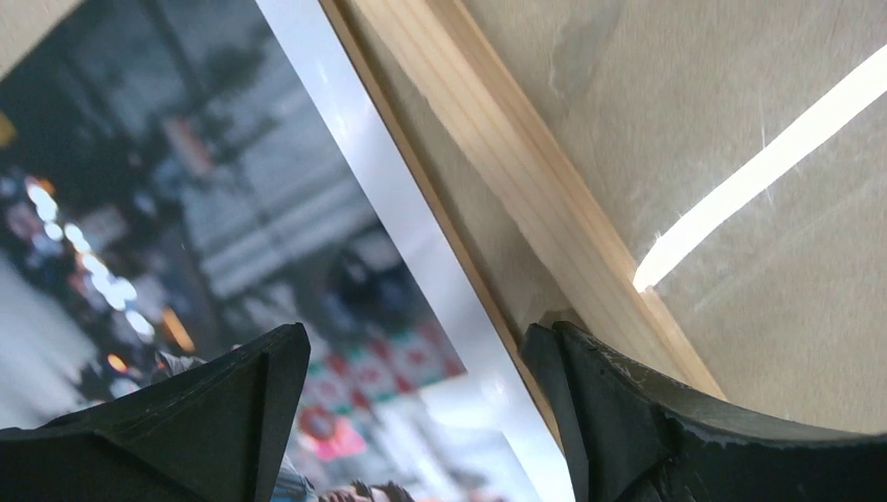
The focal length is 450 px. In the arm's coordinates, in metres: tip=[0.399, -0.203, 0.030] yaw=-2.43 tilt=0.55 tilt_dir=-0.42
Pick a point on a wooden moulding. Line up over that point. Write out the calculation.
Wooden moulding: at (524, 178)
Where the gripper would land: (433, 320)
Offset right in the picture: about 0.029 m
Offset up in the picture: about 0.050 m
Picture right, in the arm's axes = (cos(yaw), sin(yaw)) = (cos(-2.43), sin(-2.43)) = (-0.757, -0.653)
Picture up, in the arm's axes = (-sin(yaw), cos(yaw)) = (0.653, -0.757)
Move = offset right * picture right + offset up * picture up = 0.029 * (-0.757, -0.653) + 0.050 * (0.653, -0.757) = (0.011, -0.057) m
New position = tip + move = (0.399, -0.203) + (0.011, -0.057) = (0.410, -0.260) m
Distance to move = sqrt(0.011^2 + (-0.057)^2) = 0.058 m
Already lined up (within 0.02 m)? 0.058 >= 0.02, so no
